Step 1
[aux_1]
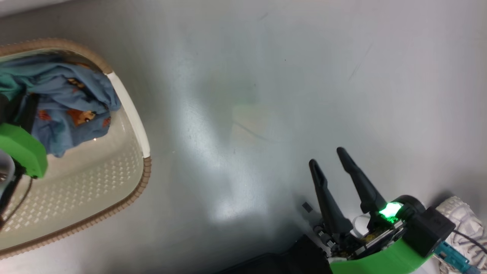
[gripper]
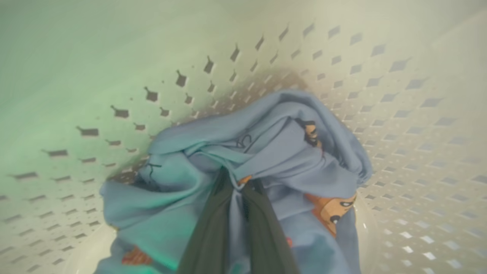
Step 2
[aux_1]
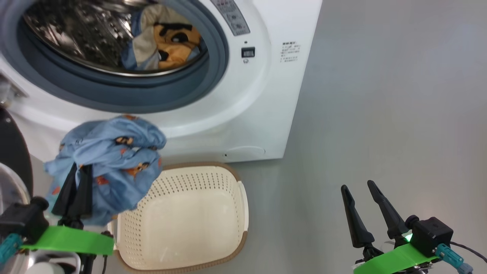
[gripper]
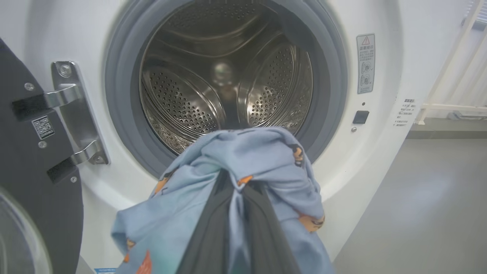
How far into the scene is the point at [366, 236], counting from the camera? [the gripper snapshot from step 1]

roughly 15.5 centimeters

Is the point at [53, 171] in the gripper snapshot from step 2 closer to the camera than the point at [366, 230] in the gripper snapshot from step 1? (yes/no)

no

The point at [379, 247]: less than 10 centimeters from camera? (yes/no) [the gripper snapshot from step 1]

no

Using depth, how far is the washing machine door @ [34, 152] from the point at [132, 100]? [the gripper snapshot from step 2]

roughly 10.6 centimeters

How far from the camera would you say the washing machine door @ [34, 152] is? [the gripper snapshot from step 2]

roughly 16.5 centimeters

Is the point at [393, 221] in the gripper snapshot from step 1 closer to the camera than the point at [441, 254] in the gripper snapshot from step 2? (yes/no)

yes

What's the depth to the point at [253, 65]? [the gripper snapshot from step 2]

roughly 55.5 centimeters

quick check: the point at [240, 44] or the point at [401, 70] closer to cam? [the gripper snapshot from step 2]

the point at [401, 70]

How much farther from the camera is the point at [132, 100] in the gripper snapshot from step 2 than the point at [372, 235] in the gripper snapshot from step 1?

8.0 centimeters

